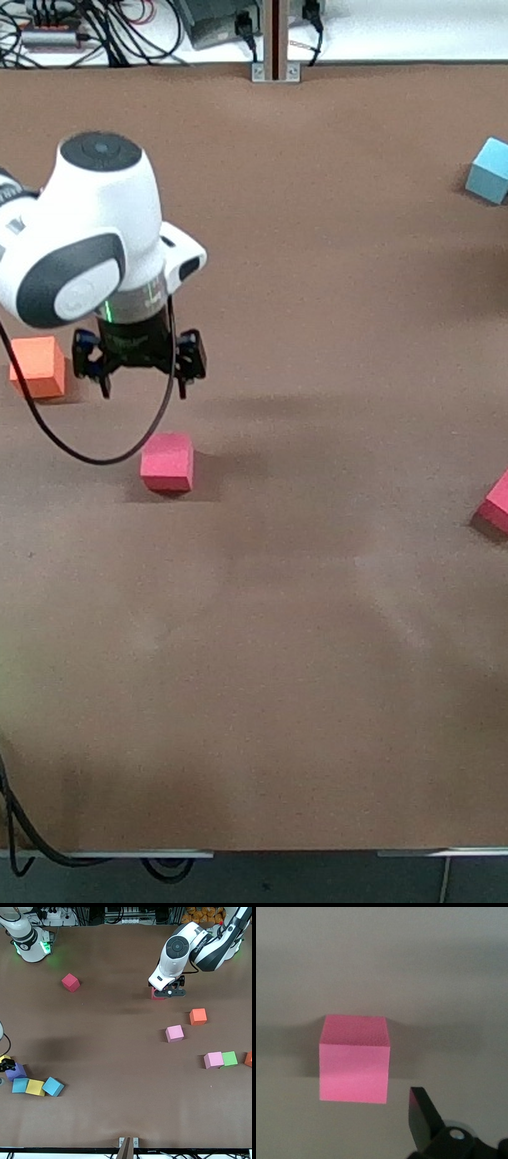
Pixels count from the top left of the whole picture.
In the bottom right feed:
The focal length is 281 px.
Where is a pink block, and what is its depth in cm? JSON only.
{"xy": [355, 1059], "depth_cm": 23.2}
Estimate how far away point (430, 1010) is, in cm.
27.9
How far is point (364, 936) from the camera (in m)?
0.257
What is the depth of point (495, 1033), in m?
0.284
